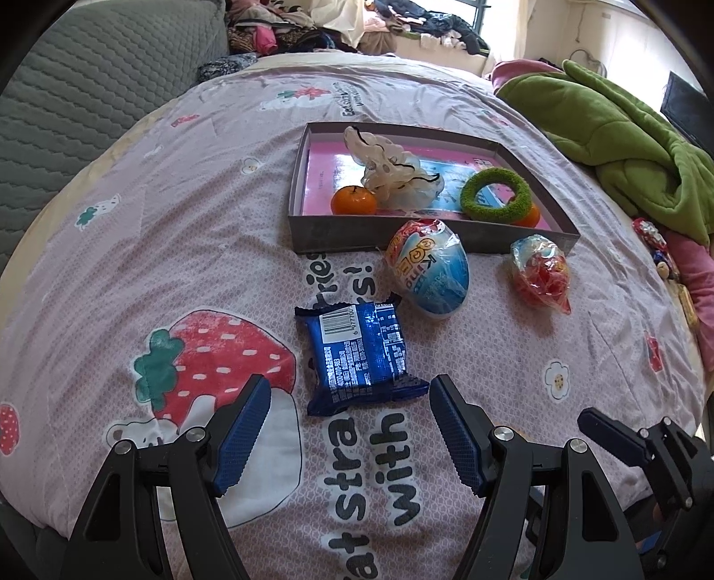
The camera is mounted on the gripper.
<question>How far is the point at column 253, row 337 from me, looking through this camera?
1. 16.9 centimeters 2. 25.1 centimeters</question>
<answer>1</answer>
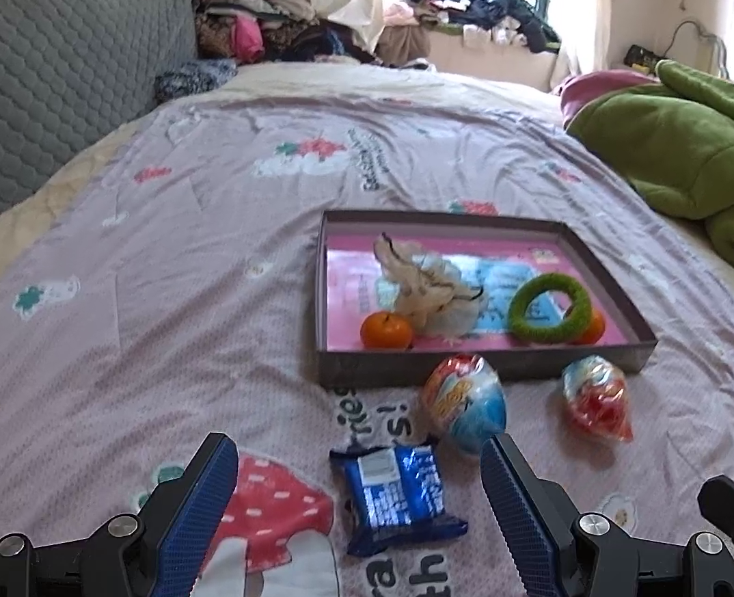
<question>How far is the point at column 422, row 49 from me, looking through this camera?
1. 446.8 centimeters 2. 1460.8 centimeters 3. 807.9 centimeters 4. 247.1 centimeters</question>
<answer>4</answer>
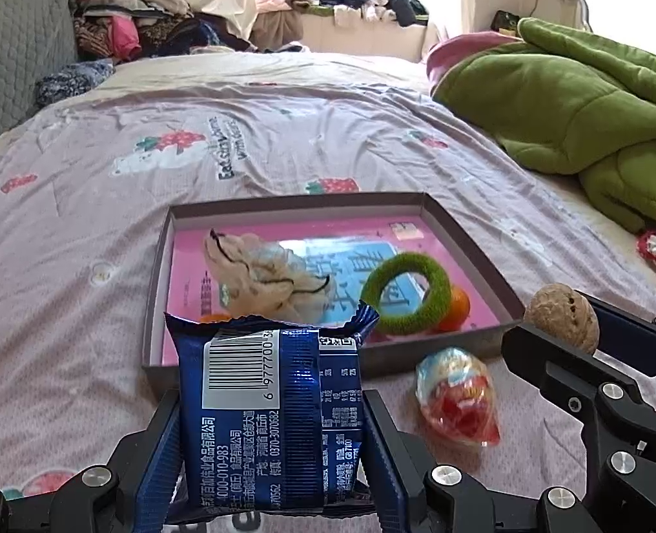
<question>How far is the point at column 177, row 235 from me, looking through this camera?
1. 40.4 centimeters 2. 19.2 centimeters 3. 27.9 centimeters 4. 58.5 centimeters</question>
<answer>1</answer>
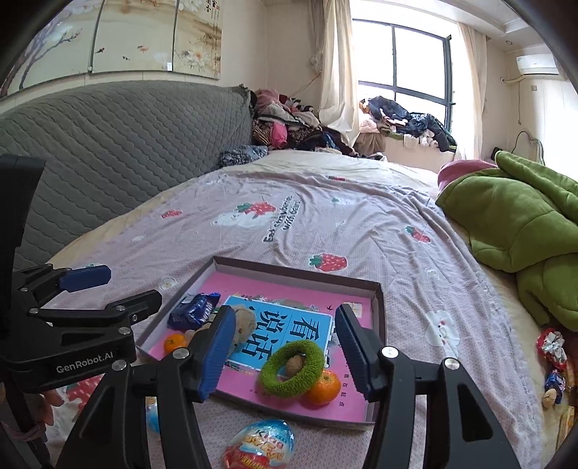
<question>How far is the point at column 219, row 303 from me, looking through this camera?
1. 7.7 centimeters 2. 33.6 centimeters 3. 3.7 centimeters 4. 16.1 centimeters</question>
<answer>2</answer>
